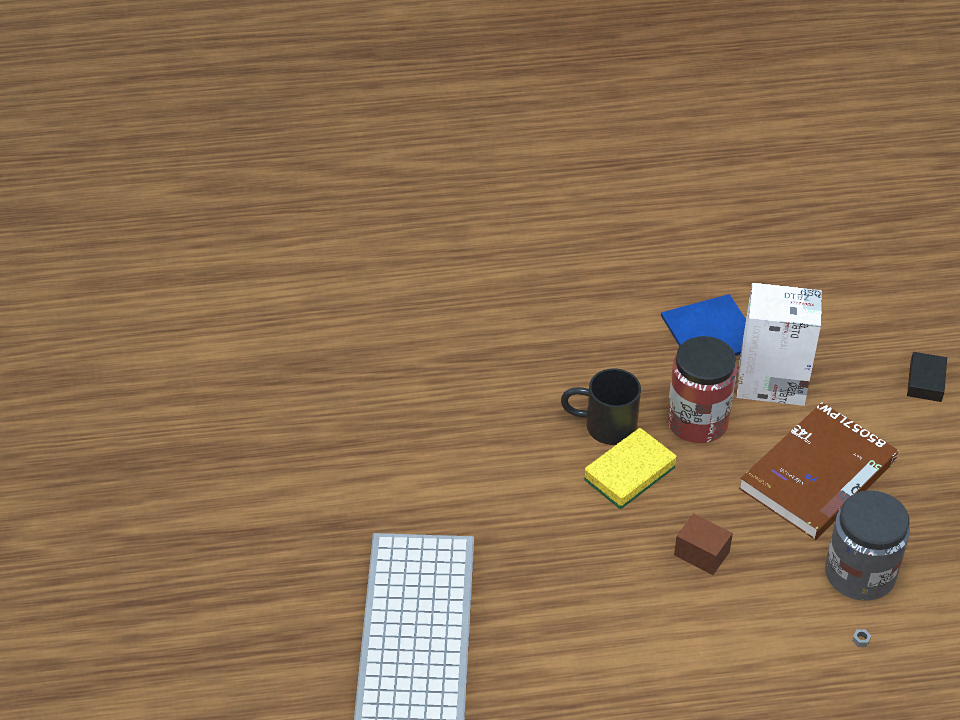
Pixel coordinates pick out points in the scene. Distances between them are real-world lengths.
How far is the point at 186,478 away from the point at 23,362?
32.9 cm

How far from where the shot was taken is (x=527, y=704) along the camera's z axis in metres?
2.092

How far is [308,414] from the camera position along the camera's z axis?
2.404 m

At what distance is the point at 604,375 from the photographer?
235.8 cm

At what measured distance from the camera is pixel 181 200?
2700mm

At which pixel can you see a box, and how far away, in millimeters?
(927, 376), 2420 millimeters

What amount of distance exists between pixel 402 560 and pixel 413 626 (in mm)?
102

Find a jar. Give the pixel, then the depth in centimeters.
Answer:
[867,545], 211.3 centimeters

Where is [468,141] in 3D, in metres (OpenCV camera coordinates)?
(-0.018, -0.348, 2.794)

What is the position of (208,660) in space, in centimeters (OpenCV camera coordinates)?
(-33.0, 36.6, 213.5)

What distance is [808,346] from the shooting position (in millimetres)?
2327

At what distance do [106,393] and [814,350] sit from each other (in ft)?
3.179

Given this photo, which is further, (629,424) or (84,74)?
(84,74)

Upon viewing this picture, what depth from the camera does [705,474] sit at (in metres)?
2.331

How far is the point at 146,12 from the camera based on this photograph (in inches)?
119.20

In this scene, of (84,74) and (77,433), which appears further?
(84,74)

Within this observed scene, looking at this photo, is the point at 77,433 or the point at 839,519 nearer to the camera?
the point at 839,519

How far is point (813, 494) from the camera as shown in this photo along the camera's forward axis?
2280 mm

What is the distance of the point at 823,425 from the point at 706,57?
2.742 ft
